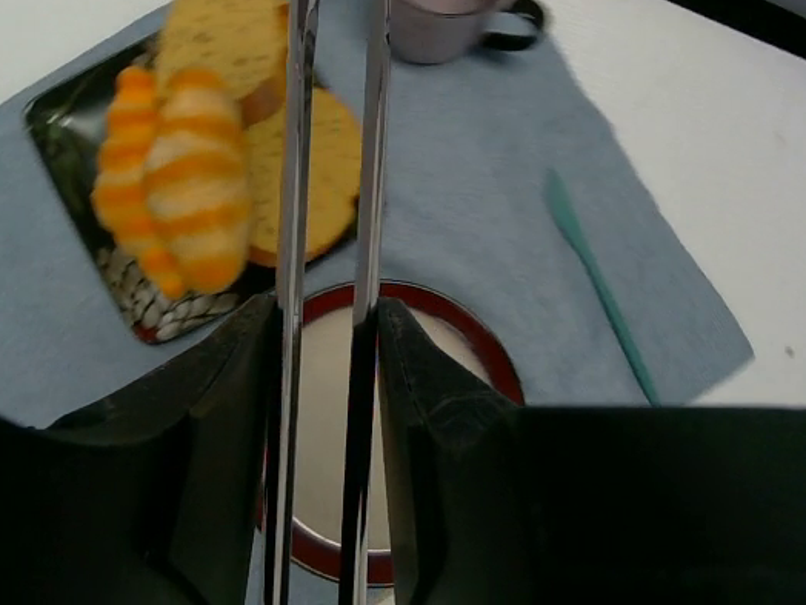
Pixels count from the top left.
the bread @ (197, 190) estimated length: 13 cm.
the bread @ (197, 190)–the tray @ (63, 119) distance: 14 cm.
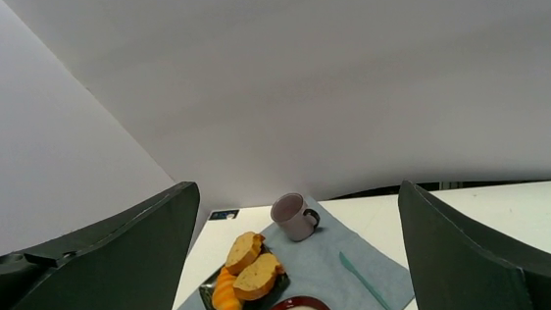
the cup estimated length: 12 cm.
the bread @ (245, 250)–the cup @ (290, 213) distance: 14 cm.
